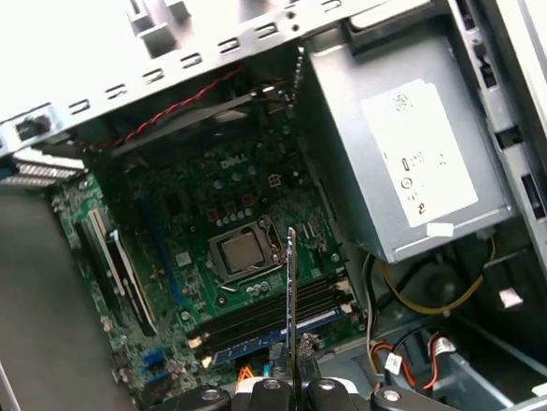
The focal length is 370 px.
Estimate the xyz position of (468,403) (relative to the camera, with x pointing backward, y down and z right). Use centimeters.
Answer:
(-29.0, 15.7, 15.5)

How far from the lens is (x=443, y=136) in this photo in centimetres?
21.5

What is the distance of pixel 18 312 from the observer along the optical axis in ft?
0.88

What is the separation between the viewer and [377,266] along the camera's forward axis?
364 mm

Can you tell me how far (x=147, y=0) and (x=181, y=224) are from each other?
0.22 meters

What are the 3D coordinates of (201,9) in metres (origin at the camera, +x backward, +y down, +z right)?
(-0.363, -0.191, -0.071)

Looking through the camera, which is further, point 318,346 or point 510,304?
point 318,346

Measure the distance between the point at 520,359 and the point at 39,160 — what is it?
380mm

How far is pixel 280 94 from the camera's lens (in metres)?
0.34

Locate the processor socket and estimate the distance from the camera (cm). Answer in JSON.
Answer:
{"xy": [241, 253], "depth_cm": 35.3}

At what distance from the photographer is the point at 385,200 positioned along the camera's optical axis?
0.22m

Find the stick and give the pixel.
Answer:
(290, 294)

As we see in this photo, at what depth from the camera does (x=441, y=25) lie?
0.700 ft

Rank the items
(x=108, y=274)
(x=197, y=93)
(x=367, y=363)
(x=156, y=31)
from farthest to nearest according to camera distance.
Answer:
(x=367, y=363) → (x=108, y=274) → (x=156, y=31) → (x=197, y=93)

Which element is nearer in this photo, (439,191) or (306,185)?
(439,191)

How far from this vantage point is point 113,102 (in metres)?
0.20

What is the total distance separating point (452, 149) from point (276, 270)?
19.9 centimetres

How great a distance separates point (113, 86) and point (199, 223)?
0.588ft

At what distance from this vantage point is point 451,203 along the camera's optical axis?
0.22 m
